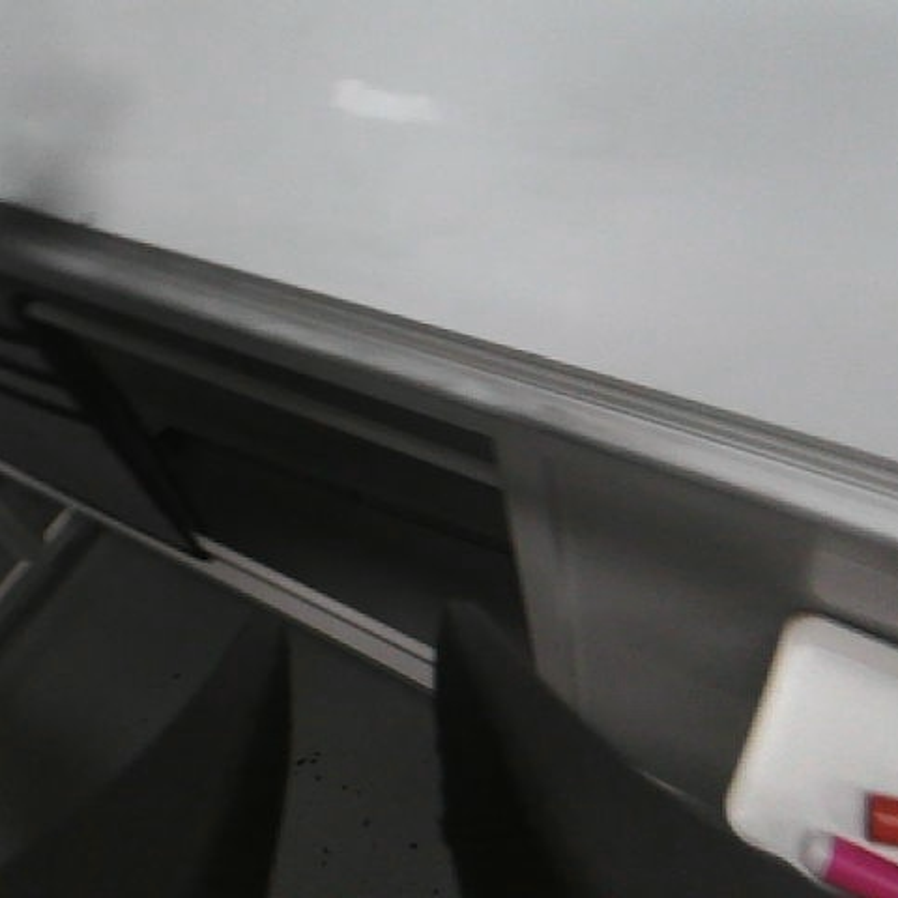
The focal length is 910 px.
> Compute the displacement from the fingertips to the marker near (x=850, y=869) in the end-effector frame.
Right by 15.5 cm, then down by 16.2 cm, then forward by 12.4 cm.
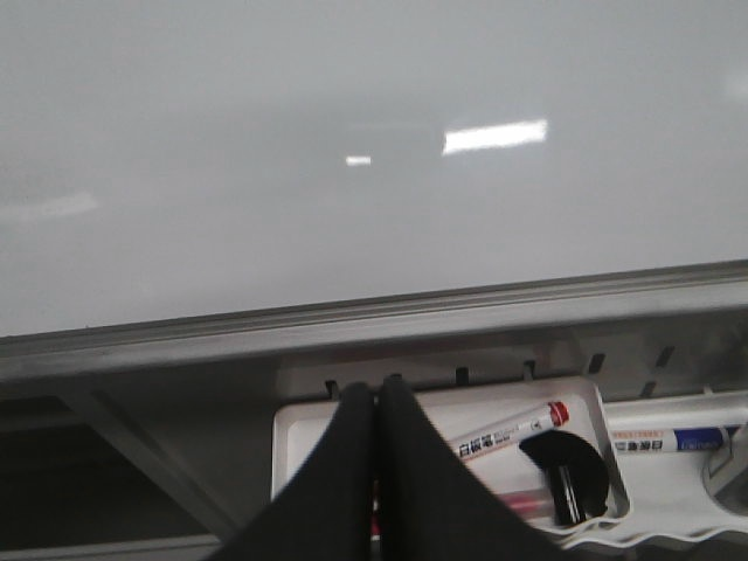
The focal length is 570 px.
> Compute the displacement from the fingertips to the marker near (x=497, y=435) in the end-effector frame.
Right by 7.3 cm, then down by 14.3 cm, then forward by 18.7 cm.
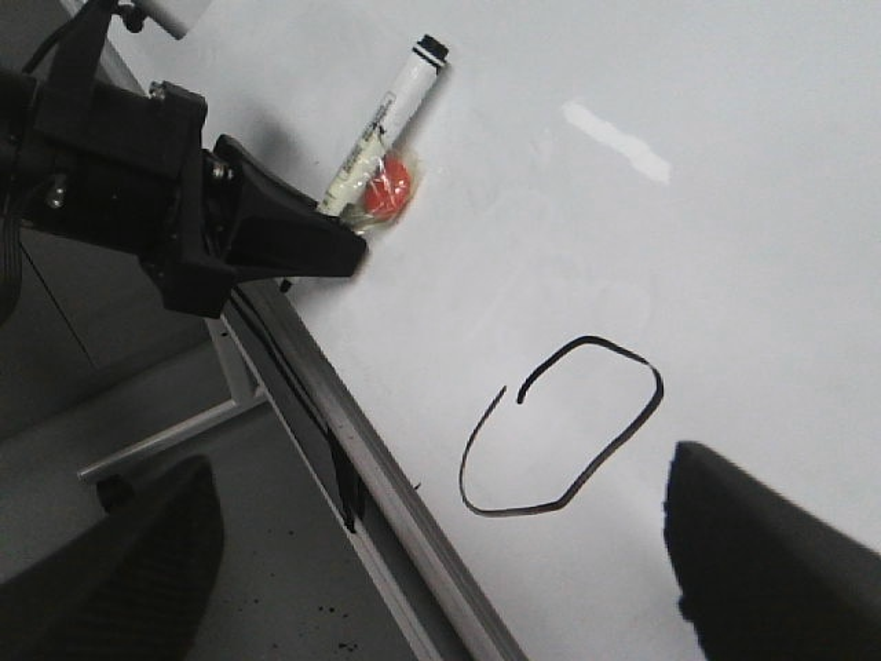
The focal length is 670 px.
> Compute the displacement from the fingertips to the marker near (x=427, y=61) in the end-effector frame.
Left by 0.6 cm, then up by 7.1 cm, then forward by 21.1 cm.
